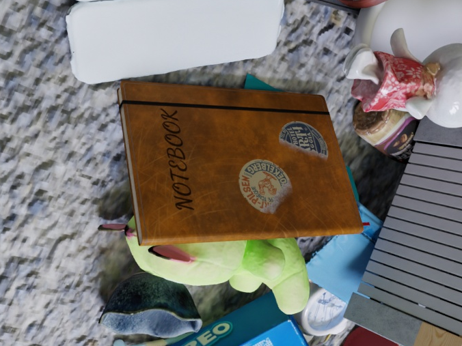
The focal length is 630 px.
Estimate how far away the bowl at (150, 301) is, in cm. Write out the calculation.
Edges: (102, 311), (202, 321)
Actual size ≈ 10.7 cm
Size in the image = √((202 - 102)² + (321 - 311)²) = 100 px
Depth = focal length · actual size / size in the image = 630 · 10.7 / 100 = 67.4 cm
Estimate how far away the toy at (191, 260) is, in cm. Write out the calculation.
Edges: (99, 229), (303, 257)
Actual size ≈ 21.1 cm
Size in the image = √((303 - 99)² + (257 - 229)²) = 206 px
Depth = focal length · actual size / size in the image = 630 · 21.1 / 206 = 64.5 cm
